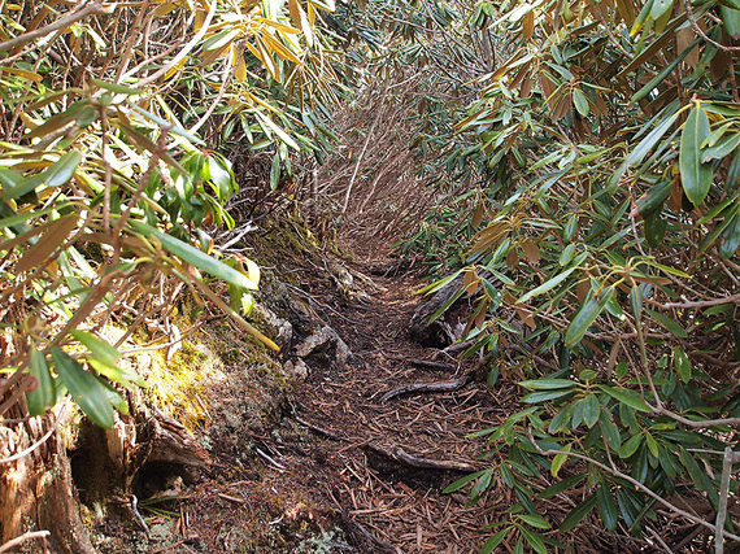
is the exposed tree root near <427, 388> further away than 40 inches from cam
Yes
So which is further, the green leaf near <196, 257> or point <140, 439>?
Point <140, 439>
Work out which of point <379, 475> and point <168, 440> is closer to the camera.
Point <168, 440>
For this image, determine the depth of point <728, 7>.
34.8 inches
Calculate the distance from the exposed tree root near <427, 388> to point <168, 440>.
38.2 inches
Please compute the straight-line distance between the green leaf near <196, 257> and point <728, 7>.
33.6 inches
